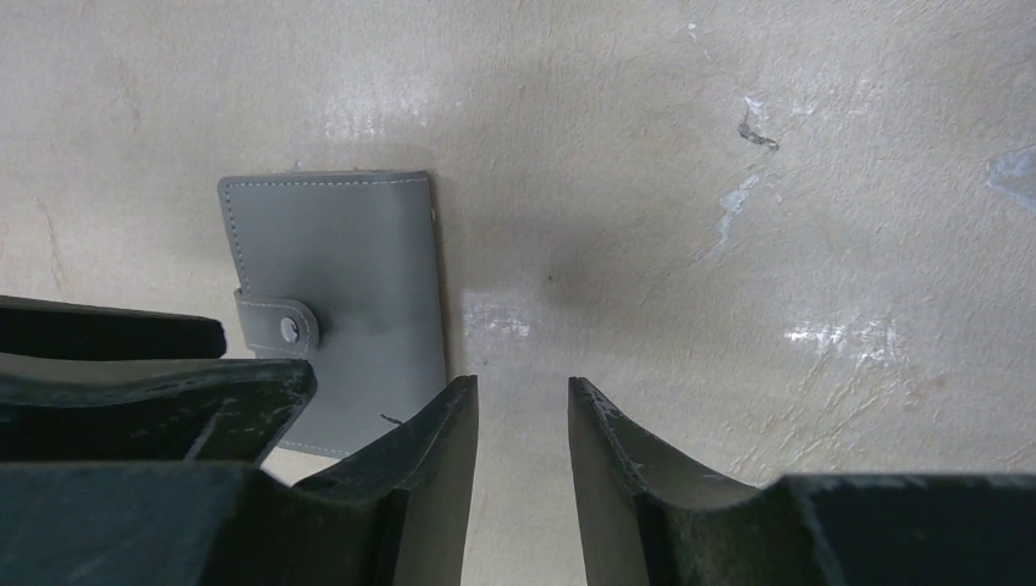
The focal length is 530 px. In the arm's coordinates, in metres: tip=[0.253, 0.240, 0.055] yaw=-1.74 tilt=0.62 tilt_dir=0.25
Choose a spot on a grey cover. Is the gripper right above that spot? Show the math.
Grey cover: at (329, 231)
Where the gripper would land: (556, 344)
Error right in the image ≈ -0.078 m
Error up in the image ≈ 0.039 m
Image right, in the arm's axes = (cos(yaw), sin(yaw)) = (cos(-1.74), sin(-1.74)) = (-0.168, -0.986)
Image up, in the arm's axes = (-sin(yaw), cos(yaw)) = (0.986, -0.168)
Move = error right * image right + error up * image up = -0.078 * (-0.168, -0.986) + 0.039 * (0.986, -0.168) = (0.052, 0.070) m
New position = tip + move = (0.253, 0.240) + (0.052, 0.070) = (0.305, 0.310) m
Distance to move = sqrt(0.052^2 + 0.070^2) = 0.087 m
Lined up (within 0.02 m)? 0.087 >= 0.02, so no
